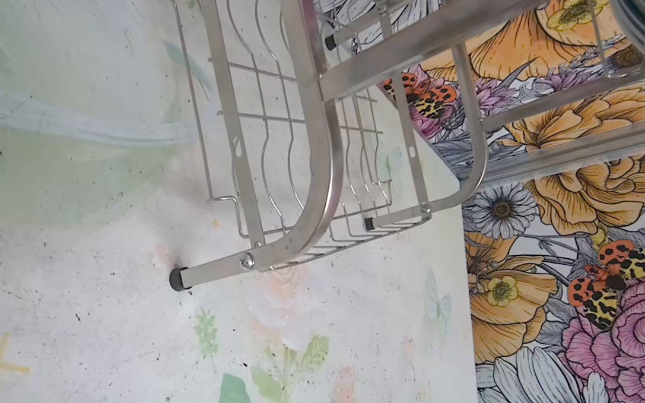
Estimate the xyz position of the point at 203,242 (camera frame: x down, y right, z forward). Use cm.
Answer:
(3.0, -9.6, 30.6)

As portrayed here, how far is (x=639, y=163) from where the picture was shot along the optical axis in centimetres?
84.5

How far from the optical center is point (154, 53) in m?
0.31

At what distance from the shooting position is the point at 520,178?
94.2 cm

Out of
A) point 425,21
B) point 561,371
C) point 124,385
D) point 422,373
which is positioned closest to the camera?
point 425,21

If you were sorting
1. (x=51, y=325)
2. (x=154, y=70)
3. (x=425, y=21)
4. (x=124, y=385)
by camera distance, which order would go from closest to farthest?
(x=425, y=21) → (x=51, y=325) → (x=124, y=385) → (x=154, y=70)

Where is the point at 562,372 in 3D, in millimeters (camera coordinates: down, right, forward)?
(295, 427, 785)

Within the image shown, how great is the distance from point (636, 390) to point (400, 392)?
46.0 centimetres

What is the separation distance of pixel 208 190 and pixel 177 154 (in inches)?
1.47

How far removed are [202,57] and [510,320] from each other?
776mm

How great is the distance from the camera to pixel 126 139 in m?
0.27

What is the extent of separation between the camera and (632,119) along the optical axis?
2.727ft

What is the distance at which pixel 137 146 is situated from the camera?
274 mm

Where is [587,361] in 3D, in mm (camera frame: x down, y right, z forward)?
(269, 460, 774)

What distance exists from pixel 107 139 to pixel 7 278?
4.18 inches

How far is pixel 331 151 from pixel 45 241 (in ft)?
0.55

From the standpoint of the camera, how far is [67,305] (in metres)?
0.21

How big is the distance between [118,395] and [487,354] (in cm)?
80.4

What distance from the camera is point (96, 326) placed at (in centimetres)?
22.0

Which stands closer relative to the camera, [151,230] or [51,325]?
[51,325]

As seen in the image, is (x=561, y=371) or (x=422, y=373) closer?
(x=422, y=373)

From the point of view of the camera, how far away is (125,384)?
0.743 feet
